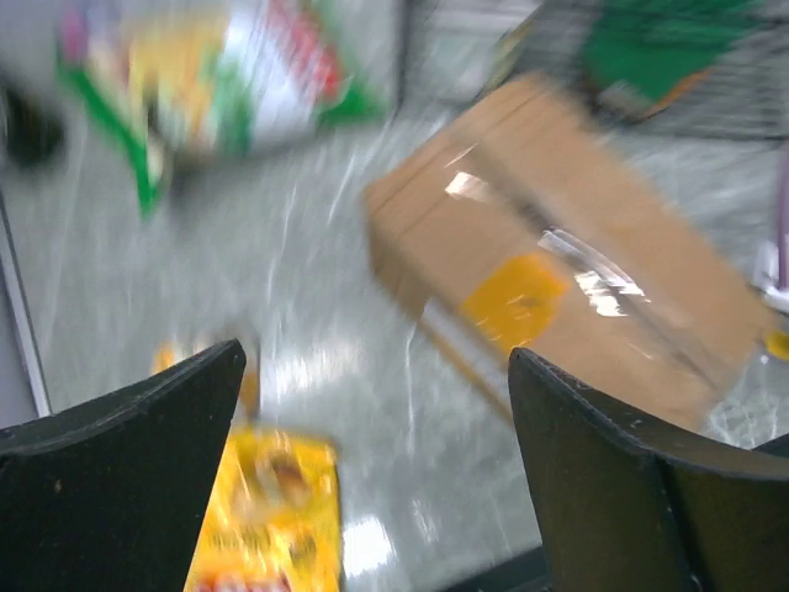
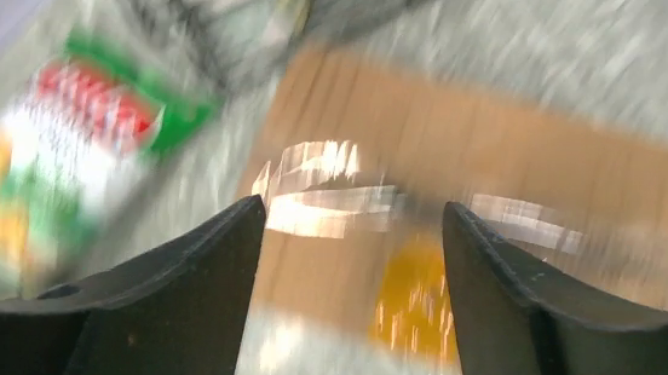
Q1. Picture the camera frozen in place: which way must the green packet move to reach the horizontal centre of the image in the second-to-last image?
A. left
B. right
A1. B.

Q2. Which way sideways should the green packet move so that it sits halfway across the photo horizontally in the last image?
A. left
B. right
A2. B.

